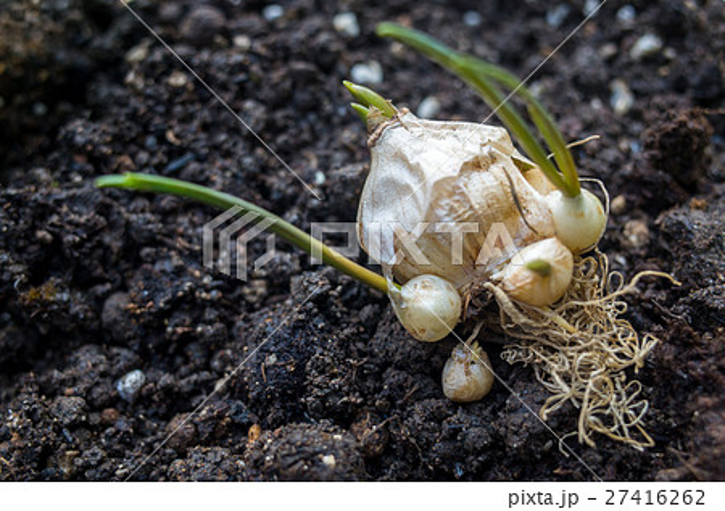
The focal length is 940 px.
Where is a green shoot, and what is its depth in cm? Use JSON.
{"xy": [247, 208], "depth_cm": 15.2}
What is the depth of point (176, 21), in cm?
22.6
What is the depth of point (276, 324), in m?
0.173
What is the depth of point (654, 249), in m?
0.183
